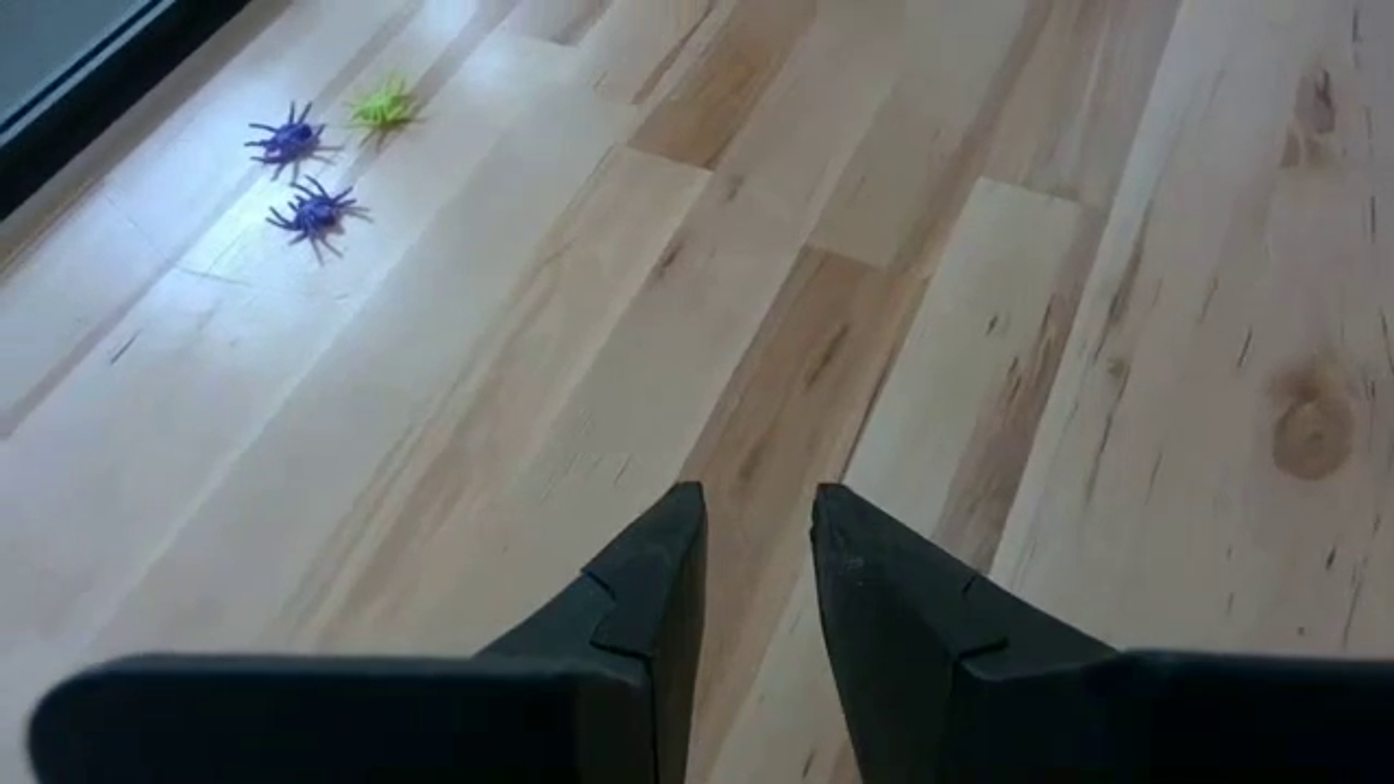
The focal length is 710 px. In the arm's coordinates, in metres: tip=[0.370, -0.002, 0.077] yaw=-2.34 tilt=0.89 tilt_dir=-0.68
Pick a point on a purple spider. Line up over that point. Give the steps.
Purple spider: at (292, 142)
Going straight down, the gripper lands at: (780, 638)
Error right in the picture ≈ -0.194 m
Error up in the picture ≈ 0.206 m
Picture right, in the arm's axes = (cos(yaw), sin(yaw)) = (cos(-2.34), sin(-2.34)) = (-0.696, -0.718)
Picture up, in the arm's axes = (-sin(yaw), cos(yaw)) = (0.718, -0.696)
Move = error right × picture right + error up × picture up = -0.194 × (-0.696, -0.718) + 0.206 × (0.718, -0.696) = (0.283, -0.004) m
Target = tip + move = (0.370, -0.002) + (0.283, -0.004) = (0.653, -0.006) m
Length of the move = √(0.283² + (-0.004)²) = 0.283 m
Lined up already (within 0.02 m)? 0.283 ≥ 0.02, so no
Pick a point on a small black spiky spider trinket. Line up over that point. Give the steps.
Small black spiky spider trinket: at (316, 207)
Going straight down, the gripper lands at: (780, 638)
Error right in the picture ≈ -0.173 m
Error up in the picture ≈ 0.168 m
Picture right, in the arm's axes = (cos(yaw), sin(yaw)) = (cos(-2.34), sin(-2.34)) = (-0.696, -0.718)
Picture up, in the arm's axes = (-sin(yaw), cos(yaw)) = (0.718, -0.696)
Move = error right × picture right + error up × picture up = -0.173 × (-0.696, -0.718) + 0.168 × (0.718, -0.696) = (0.241, 0.007) m
Target = tip + move = (0.370, -0.002) + (0.241, 0.007) = (0.611, 0.005) m
Length of the move = √(0.241² + 0.007²) = 0.241 m
Lined up already (within 0.02 m)? 0.241 ≥ 0.02, so no
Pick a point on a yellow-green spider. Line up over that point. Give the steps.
Yellow-green spider: at (384, 109)
Going straight down, the gripper lands at: (780, 638)
Error right in the picture ≈ -0.156 m
Error up in the picture ≈ 0.221 m
Picture right, in the arm's axes = (cos(yaw), sin(yaw)) = (cos(-2.34), sin(-2.34)) = (-0.696, -0.718)
Picture up, in the arm's axes = (-sin(yaw), cos(yaw)) = (0.718, -0.696)
Move = error right × picture right + error up × picture up = -0.156 × (-0.696, -0.718) + 0.221 × (0.718, -0.696) = (0.267, -0.042) m
Target = tip + move = (0.370, -0.002) + (0.267, -0.042) = (0.637, -0.044) m
Length of the move = √(0.267² + (-0.042)²) = 0.270 m
Lined up already (within 0.02 m)? 0.270 ≥ 0.02, so no
